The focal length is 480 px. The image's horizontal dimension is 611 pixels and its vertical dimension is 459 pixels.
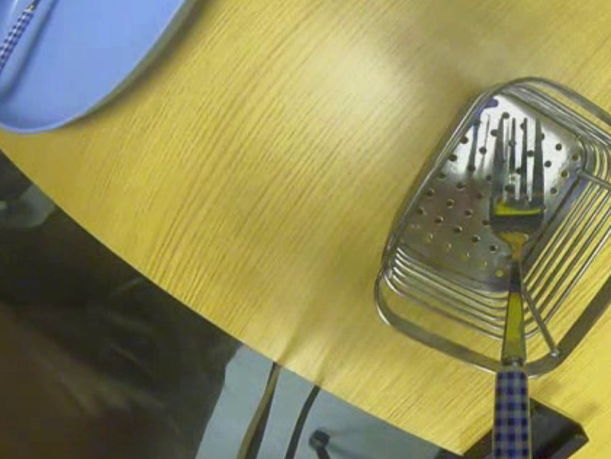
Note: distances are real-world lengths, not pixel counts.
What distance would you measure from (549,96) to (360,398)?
22.5 centimetres

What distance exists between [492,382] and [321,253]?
134 mm

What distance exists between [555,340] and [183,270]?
22.3 centimetres

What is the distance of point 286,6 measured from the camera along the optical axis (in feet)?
0.75

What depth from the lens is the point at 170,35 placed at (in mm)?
240

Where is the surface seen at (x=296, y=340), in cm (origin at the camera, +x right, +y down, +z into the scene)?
(-0.7, 7.2, 27.3)

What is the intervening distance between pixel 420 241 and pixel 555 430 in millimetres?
170

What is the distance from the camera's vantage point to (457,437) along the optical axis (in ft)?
0.88

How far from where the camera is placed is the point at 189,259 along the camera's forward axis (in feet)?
0.90

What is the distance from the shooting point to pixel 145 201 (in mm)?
274

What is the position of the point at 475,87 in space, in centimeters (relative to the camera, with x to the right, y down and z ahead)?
(7.7, -8.2, 21.6)

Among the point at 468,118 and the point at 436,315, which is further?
the point at 436,315

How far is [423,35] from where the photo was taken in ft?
0.71

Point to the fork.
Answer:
(517, 327)

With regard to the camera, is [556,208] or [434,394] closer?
[556,208]

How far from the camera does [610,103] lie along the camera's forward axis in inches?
7.78

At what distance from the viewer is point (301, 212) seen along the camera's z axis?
0.830ft
